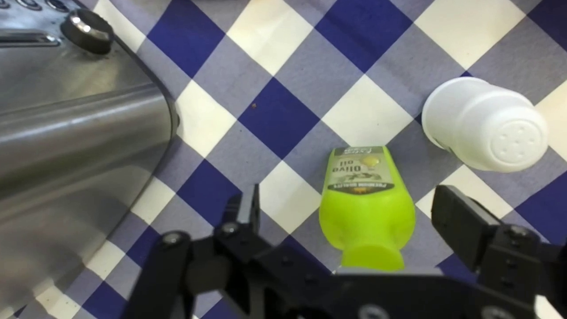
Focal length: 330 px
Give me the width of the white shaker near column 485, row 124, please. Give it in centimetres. approximately 4.0 cm
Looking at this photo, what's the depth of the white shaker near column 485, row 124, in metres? approximately 0.140 m
